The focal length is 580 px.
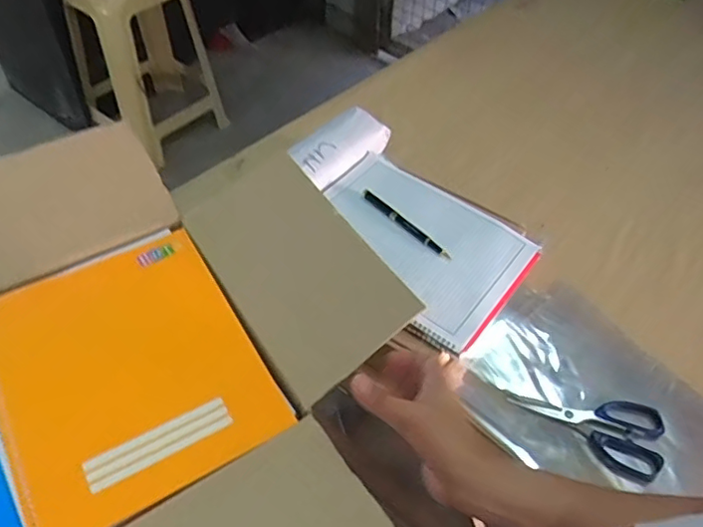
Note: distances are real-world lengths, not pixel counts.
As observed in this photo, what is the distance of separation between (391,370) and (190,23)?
2380mm

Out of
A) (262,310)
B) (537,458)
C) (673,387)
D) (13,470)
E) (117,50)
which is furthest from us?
(117,50)

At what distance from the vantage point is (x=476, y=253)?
777mm

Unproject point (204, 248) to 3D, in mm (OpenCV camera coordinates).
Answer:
(-153, -15, 612)

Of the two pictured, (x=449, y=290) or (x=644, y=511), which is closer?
(x=644, y=511)

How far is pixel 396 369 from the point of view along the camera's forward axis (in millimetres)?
510

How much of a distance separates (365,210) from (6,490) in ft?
1.74

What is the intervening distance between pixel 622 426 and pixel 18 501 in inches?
25.28

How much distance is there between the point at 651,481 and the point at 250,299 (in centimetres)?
51.0

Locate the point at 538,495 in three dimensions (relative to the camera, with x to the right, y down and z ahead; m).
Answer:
(0.134, 0.166, 0.405)

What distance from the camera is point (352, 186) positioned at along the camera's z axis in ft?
2.77

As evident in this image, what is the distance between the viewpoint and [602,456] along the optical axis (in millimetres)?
678

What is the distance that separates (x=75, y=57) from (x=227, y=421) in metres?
2.44

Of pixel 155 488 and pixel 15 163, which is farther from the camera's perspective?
pixel 15 163

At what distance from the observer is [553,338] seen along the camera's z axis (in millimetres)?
782

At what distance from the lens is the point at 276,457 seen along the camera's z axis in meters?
0.47

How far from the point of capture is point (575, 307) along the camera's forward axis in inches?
31.54

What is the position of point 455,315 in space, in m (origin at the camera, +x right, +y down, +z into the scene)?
(0.130, 0.065, 0.718)

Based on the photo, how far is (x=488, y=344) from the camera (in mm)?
761

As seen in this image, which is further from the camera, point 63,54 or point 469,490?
point 63,54

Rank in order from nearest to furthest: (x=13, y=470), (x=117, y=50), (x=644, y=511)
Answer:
(x=644, y=511) < (x=13, y=470) < (x=117, y=50)

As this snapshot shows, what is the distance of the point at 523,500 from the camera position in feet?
1.32

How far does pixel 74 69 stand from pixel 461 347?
237.0cm
